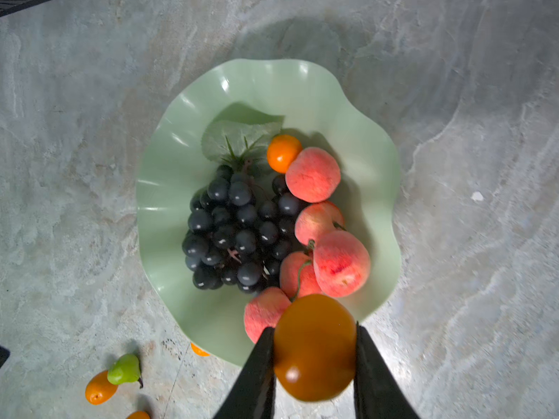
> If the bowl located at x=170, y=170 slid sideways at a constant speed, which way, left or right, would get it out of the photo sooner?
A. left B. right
A. left
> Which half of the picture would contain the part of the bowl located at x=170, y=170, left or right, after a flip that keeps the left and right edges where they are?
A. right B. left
B. left
